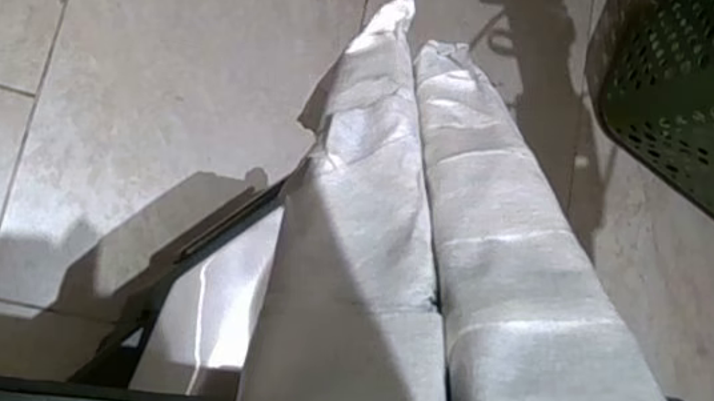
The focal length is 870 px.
### Tell me how far into the scene pixel (47, 164) sits, measured from the camera. [centimeters] Digits only.
89.8

### Checking: how far is pixel (621, 31) from my camera right now (centimeters)? Digits only.
124.4

### Which is nearer to the camera, would you say: pixel (622, 44) or pixel (36, 65)?
pixel (36, 65)

### Is it the case that pixel (243, 145) is closer to the camera than pixel (609, 139)?
yes

### Depth of pixel (19, 43) from the viewer (centimeters)? Digits only.
89.2

